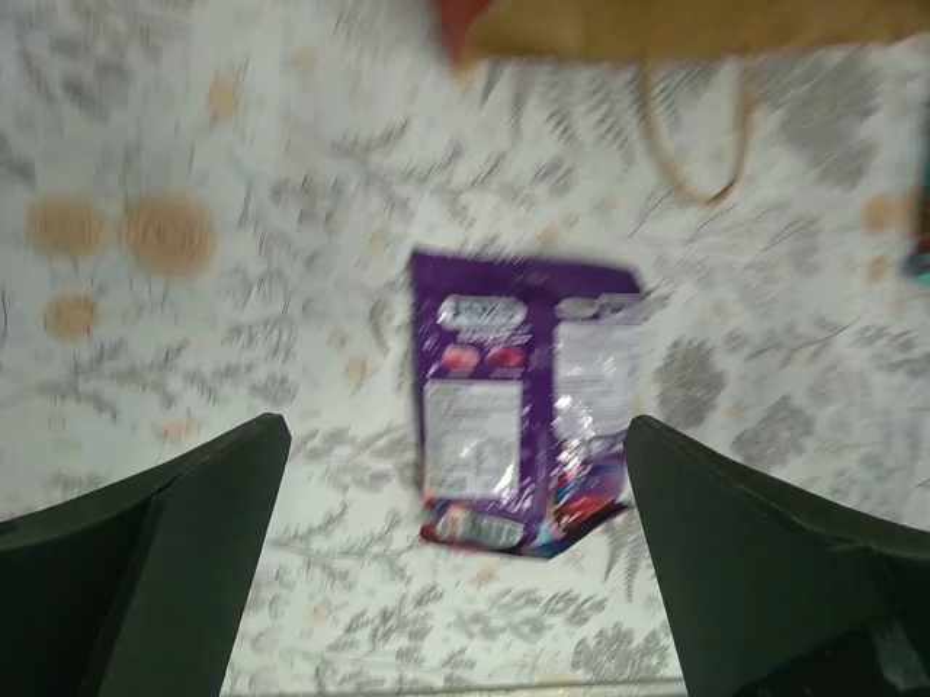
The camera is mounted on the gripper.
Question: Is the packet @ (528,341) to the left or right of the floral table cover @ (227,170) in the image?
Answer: Right

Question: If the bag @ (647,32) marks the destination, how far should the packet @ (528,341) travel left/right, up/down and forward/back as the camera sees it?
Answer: 6.9 centimetres to the right; 17.6 centimetres up; 1.5 centimetres forward

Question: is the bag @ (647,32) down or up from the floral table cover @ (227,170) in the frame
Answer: Up

